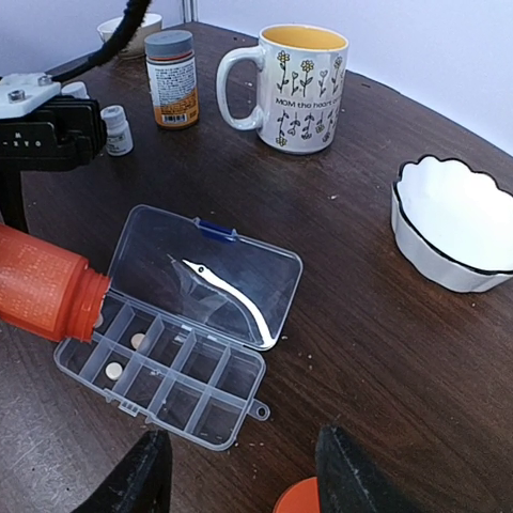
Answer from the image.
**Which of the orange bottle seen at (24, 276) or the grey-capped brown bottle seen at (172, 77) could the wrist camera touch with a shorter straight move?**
the orange bottle

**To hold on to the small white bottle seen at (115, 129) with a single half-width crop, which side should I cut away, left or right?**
right

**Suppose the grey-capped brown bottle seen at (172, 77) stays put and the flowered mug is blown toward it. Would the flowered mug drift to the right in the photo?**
no

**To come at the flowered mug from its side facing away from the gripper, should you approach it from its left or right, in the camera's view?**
right

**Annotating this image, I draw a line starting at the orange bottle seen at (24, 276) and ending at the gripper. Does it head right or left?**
right

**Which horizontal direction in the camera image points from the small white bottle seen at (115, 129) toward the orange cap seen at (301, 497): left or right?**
right

